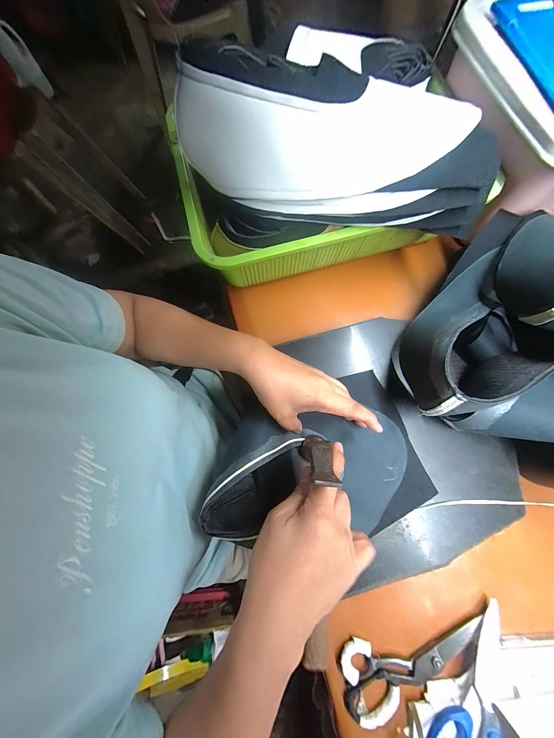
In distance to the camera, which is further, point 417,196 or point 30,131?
point 30,131

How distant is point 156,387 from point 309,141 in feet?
0.997

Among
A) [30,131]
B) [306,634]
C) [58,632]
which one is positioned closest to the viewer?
[58,632]

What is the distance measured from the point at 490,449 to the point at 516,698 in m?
0.244

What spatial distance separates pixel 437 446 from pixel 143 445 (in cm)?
35.0

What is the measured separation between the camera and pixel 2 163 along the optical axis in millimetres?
647

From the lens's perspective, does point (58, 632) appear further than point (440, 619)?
No

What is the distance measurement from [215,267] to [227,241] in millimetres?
48

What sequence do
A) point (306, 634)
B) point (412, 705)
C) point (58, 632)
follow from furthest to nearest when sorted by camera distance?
1. point (412, 705)
2. point (306, 634)
3. point (58, 632)

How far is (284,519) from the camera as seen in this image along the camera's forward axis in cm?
20.7

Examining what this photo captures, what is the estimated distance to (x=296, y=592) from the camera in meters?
0.181

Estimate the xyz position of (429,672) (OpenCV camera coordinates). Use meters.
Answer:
(0.167, 0.334, 0.265)

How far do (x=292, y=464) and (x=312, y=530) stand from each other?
12.3 cm

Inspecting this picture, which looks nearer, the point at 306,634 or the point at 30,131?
the point at 306,634

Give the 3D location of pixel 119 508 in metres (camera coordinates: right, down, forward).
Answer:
(-0.134, 0.119, 0.206)

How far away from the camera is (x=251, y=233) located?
302mm

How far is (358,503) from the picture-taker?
0.292 meters

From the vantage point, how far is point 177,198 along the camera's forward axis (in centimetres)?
110.5

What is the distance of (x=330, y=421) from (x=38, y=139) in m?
1.068

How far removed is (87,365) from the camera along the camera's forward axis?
21.4cm

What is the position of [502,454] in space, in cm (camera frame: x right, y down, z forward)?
(28.8, 10.9, 30.9)

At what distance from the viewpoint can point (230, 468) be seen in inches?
10.79

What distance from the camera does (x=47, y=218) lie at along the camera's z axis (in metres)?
1.044
